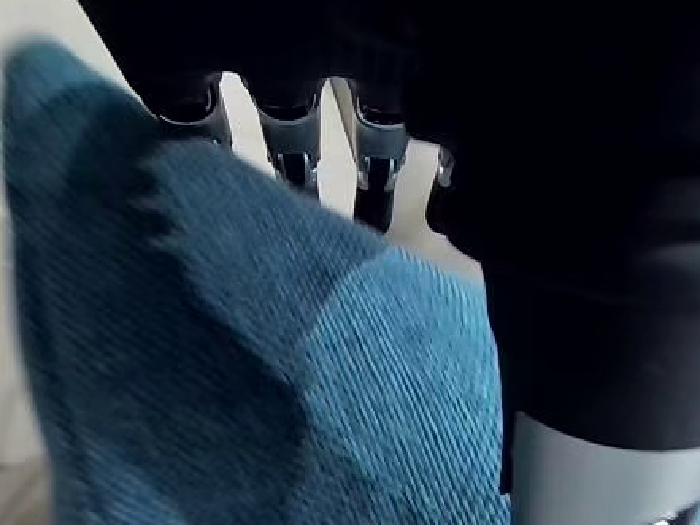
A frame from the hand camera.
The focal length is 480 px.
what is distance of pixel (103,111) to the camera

Along the camera's viewing axis, pixel (103,111) is 150mm out.

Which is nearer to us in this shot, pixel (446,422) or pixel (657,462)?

Of pixel (657,462) and pixel (446,422), the one nearer the lens is pixel (657,462).

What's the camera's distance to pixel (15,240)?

The z-distance from the camera to pixel (15,240) is 144mm.

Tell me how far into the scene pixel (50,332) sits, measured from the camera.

The camera's distance to pixel (50,332) comes out to 130mm.

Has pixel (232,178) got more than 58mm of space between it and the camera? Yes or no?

Yes.

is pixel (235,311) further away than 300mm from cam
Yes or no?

No.

